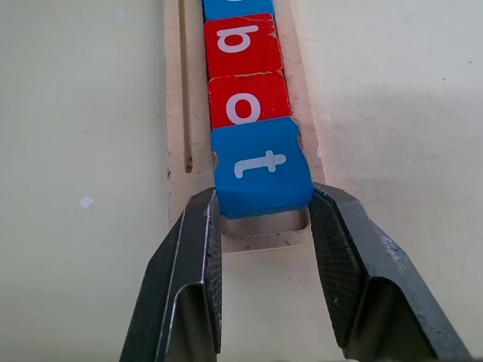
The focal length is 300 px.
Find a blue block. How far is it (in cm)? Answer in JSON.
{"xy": [262, 175], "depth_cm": 9.7}
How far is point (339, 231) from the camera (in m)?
0.069
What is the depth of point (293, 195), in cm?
9.3
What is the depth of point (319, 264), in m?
0.087
